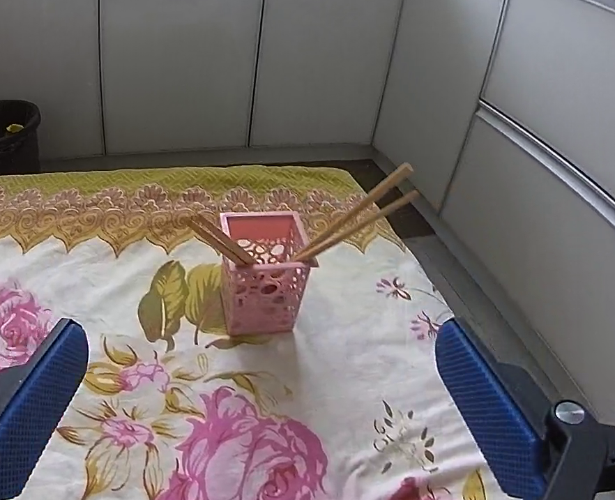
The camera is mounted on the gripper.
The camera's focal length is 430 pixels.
Measured from the camera, point column 73, row 423 is 12.3 inches away.
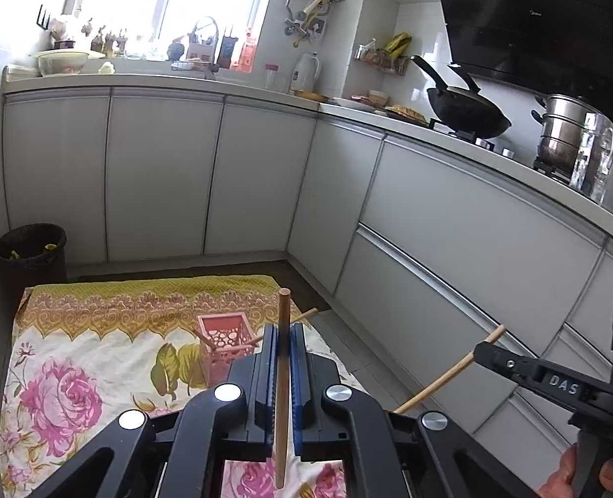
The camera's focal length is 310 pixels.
Measured from the camera, point column 56, row 401 is 11.9 inches away.
